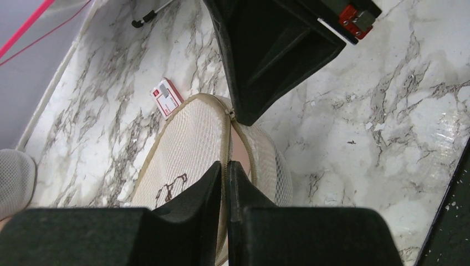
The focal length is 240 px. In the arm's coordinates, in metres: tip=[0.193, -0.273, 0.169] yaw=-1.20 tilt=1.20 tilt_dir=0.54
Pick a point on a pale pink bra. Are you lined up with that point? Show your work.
Pale pink bra: pixel (240, 149)
Spot straight below the gripper: (278, 184)
Error right in the image ~ 0.004 m
Error up in the image ~ 0.012 m
Image right, in the arm's axes = (cos(yaw), sin(yaw)) = (cos(-1.20), sin(-1.20)) = (0.362, -0.932)
Image up, in the arm's axes = (-sin(yaw), cos(yaw)) = (0.932, 0.362)
Move = error right * image right + error up * image up = 0.004 * (0.362, -0.932) + 0.012 * (0.932, 0.362) = (0.013, 0.001) m
Goal = tip + move = (0.193, -0.273) + (0.013, 0.001) = (0.206, -0.272) m
Length of the move = sqrt(0.013**2 + 0.001**2) = 0.013 m
Lined up (within 0.02 m)? 0.013 < 0.02, so yes
